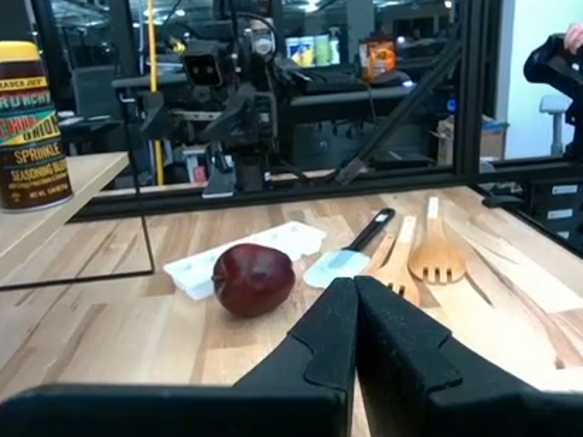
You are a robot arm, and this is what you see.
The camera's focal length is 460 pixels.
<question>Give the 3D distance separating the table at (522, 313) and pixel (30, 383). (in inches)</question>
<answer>17.6in.</answer>
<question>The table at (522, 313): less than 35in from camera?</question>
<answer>Yes.</answer>
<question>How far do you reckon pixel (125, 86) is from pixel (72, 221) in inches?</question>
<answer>19.9in.</answer>
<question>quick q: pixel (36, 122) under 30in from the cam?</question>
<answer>Yes.</answer>
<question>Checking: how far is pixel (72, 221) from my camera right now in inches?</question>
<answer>30.5in.</answer>
